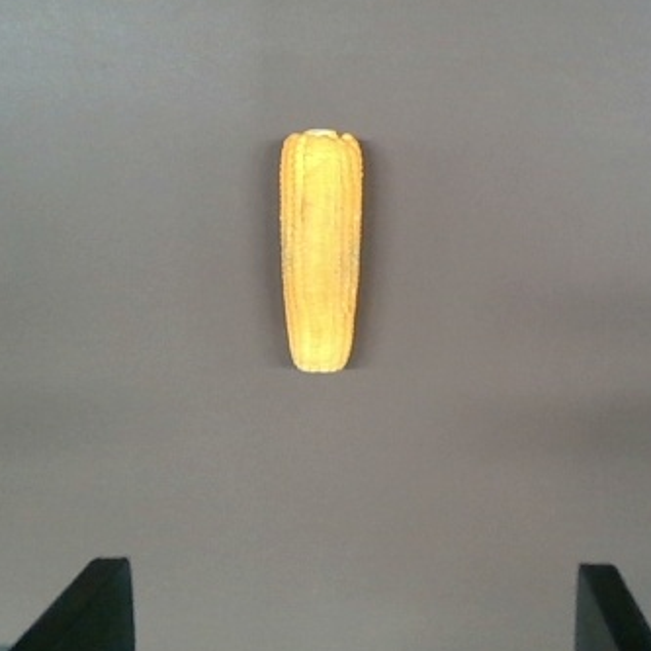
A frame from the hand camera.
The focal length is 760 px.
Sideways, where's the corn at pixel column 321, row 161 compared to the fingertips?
41 millimetres left.
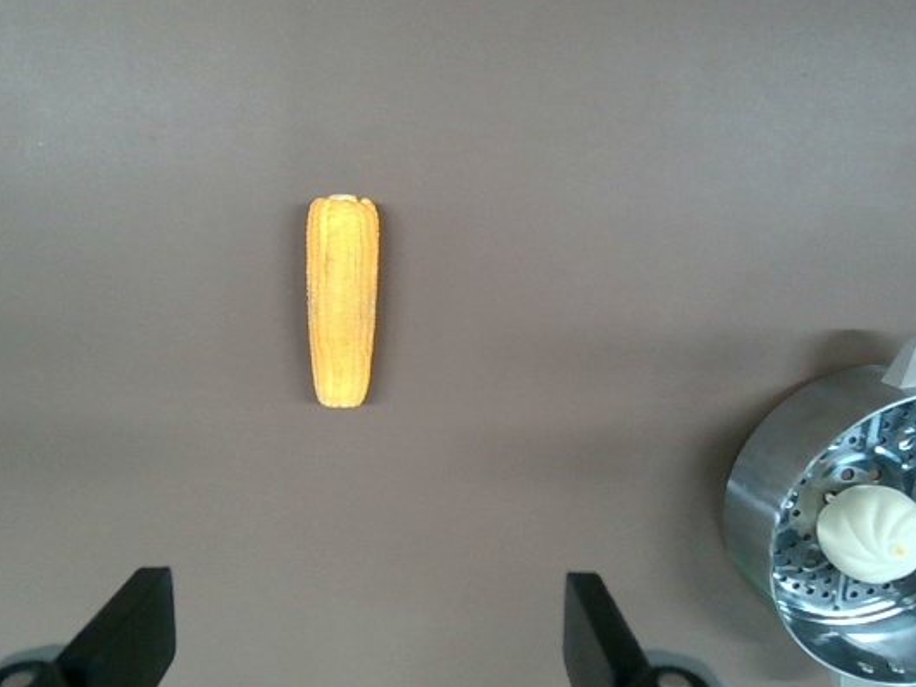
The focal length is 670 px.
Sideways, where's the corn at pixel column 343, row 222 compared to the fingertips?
39 millimetres left.
